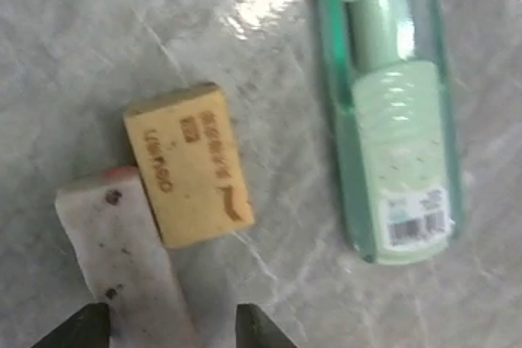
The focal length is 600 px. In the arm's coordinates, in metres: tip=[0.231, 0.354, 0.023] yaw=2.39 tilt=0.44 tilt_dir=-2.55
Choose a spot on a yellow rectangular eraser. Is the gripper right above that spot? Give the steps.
Yellow rectangular eraser: pixel (188, 167)
Spot straight below the gripper: (168, 315)
Error right in the picture ~ 0.006 m
Error up in the picture ~ 0.039 m
Picture right, in the arm's axes = (cos(yaw), sin(yaw)) = (cos(2.39), sin(2.39)) = (-0.731, 0.683)
Picture up, in the arm's axes = (-sin(yaw), cos(yaw)) = (-0.683, -0.731)
Move = error right * picture right + error up * picture up = 0.006 * (-0.731, 0.683) + 0.039 * (-0.683, -0.731) = (-0.031, -0.024) m
Target = tip + move = (0.231, 0.354) + (-0.031, -0.024) = (0.200, 0.330) m
Length of the move = sqrt((-0.031)**2 + (-0.024)**2) = 0.039 m
Lined up (within 0.02 m)? 0.039 >= 0.02, so no
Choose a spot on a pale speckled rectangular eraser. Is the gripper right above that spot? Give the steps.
Pale speckled rectangular eraser: pixel (126, 280)
Spot straight below the gripper: (168, 315)
Error right in the picture ~ -0.010 m
Error up in the picture ~ 0.012 m
Picture right, in the arm's axes = (cos(yaw), sin(yaw)) = (cos(2.39), sin(2.39)) = (-0.731, 0.683)
Picture up, in the arm's axes = (-sin(yaw), cos(yaw)) = (-0.683, -0.731)
Move = error right * picture right + error up * picture up = -0.010 * (-0.731, 0.683) + 0.012 * (-0.683, -0.731) = (-0.001, -0.016) m
Target = tip + move = (0.231, 0.354) + (-0.001, -0.016) = (0.230, 0.338) m
Length of the move = sqrt((-0.001)**2 + (-0.016)**2) = 0.016 m
Lined up (within 0.02 m)? 0.016 < 0.02, so yes
